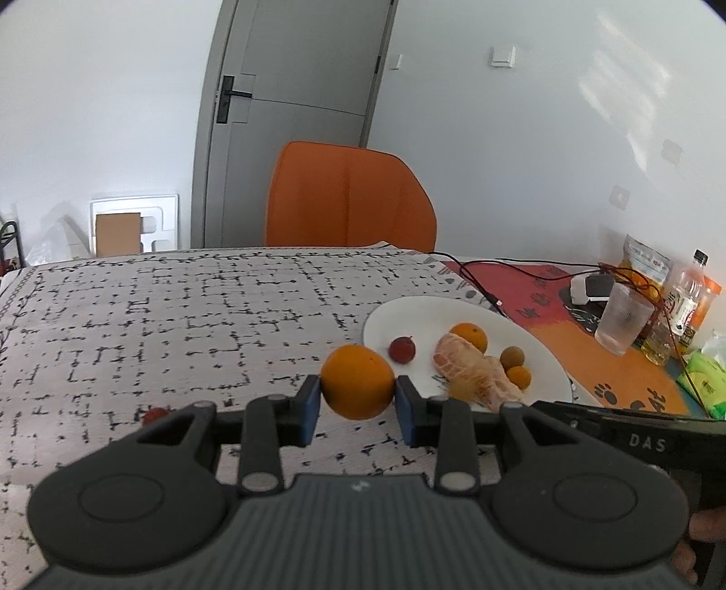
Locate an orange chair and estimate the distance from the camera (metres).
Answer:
(349, 199), 0.827 metres

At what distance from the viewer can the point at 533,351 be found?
0.327m

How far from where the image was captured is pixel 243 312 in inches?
13.21

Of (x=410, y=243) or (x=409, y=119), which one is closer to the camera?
(x=410, y=243)

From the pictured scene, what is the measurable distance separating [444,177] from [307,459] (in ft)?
4.106

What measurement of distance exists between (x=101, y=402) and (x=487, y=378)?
12.42 inches

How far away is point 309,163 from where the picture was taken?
721 millimetres

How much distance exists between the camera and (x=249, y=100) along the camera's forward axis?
4.359 feet

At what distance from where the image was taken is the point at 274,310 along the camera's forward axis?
0.352 m

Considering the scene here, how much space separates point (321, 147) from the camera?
2.486 feet

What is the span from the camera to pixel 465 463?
0.065 m

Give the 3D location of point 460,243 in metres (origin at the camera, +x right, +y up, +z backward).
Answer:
(0.377, 0.221, -1.208)

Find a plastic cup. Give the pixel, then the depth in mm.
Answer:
(624,317), 421 mm

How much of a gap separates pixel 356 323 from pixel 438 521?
0.314m

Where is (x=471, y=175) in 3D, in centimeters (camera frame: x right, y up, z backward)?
(40.6, 46.3, -111.5)

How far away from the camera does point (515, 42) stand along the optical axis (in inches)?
31.67

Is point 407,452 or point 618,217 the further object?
point 618,217

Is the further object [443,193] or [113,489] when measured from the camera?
[443,193]

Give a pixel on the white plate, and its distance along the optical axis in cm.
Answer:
(408, 317), 34.6 cm

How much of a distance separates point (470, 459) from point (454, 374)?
9.21 inches
